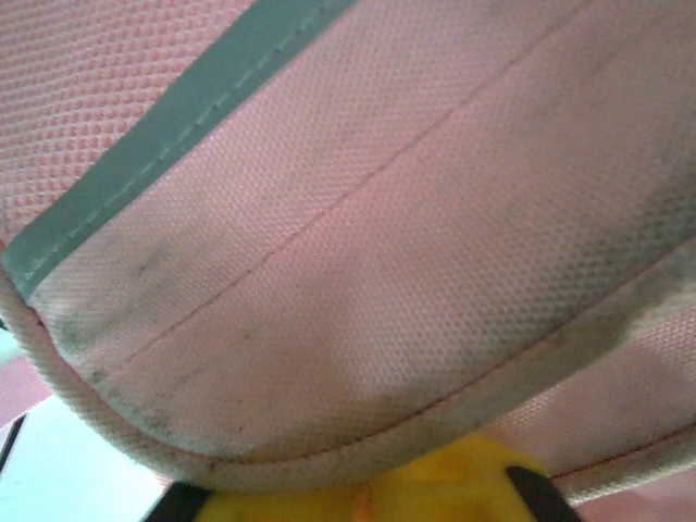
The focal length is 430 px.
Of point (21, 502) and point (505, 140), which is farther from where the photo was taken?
point (21, 502)

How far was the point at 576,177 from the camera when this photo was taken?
0.216 ft

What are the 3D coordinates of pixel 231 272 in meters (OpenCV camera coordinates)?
(-0.020, 0.001, 0.074)

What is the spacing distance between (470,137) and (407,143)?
0.01 metres

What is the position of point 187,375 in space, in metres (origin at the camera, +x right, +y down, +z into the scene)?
(-0.027, 0.018, 0.072)

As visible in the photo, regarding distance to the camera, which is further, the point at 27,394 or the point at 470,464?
the point at 27,394

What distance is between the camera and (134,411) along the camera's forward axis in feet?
0.24

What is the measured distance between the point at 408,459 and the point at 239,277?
0.04m

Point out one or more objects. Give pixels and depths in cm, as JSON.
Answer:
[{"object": "backpack", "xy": [381, 216], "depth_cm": 7.1}]

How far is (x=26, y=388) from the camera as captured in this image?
0.633 feet

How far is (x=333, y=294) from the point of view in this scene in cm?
7.1

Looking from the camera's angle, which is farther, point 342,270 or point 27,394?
point 27,394

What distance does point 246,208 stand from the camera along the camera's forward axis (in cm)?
7.4

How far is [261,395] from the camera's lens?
0.225ft

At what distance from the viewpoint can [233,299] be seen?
0.07m

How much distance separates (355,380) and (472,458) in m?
0.02

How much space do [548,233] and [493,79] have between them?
0.090 feet

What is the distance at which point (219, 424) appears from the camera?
6.8cm
